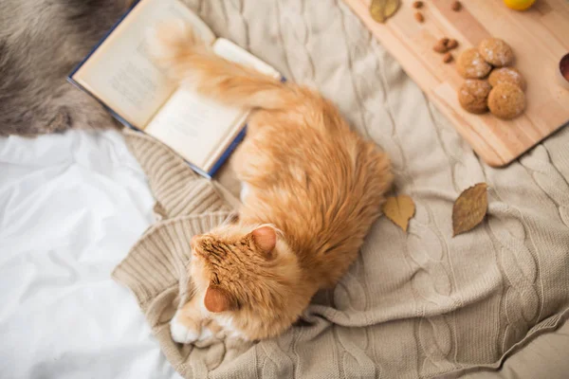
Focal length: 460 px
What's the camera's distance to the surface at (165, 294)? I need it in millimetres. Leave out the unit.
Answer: 671
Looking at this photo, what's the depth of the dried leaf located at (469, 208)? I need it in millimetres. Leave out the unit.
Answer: 660
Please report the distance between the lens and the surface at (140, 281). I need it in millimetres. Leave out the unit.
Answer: 673
